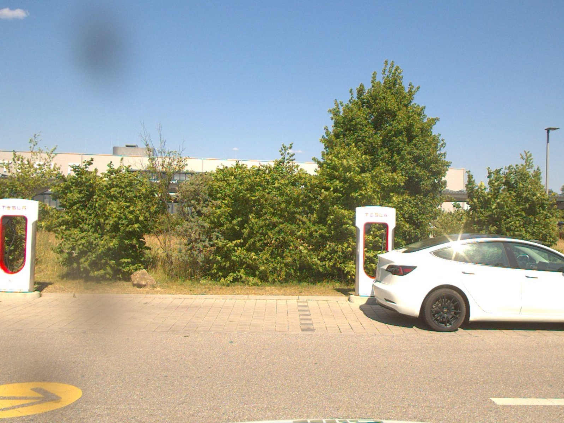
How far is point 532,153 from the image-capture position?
34.9 metres

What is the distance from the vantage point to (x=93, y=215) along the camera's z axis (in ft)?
45.6

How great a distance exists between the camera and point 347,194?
1352cm

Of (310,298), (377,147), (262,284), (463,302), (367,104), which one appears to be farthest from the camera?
(367,104)

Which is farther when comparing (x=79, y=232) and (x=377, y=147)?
(x=377, y=147)

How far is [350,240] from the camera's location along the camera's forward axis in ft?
44.6

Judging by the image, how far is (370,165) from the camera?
1568 cm

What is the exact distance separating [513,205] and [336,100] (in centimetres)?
632

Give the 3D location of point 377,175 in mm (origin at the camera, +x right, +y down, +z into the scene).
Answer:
(2256, -822, 13391)

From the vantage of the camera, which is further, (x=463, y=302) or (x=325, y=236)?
(x=325, y=236)

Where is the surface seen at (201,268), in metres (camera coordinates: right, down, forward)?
(-1.96, 1.33, 13.96)

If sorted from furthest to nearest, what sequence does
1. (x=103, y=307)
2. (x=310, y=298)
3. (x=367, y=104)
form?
(x=367, y=104) → (x=310, y=298) → (x=103, y=307)

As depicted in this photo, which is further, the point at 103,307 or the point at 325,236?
the point at 325,236

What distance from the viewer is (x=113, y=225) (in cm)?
1337

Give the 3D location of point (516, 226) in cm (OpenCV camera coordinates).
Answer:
(552, 33, 1315)

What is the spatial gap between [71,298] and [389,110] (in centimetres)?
953

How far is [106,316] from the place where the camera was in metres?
9.54

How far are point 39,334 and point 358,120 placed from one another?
10524mm

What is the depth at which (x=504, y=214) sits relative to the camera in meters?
13.4

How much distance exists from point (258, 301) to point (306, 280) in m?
3.24

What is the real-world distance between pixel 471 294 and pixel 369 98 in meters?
9.26

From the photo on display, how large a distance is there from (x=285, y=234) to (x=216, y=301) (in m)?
2.94

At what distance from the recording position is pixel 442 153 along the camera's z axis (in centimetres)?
1596
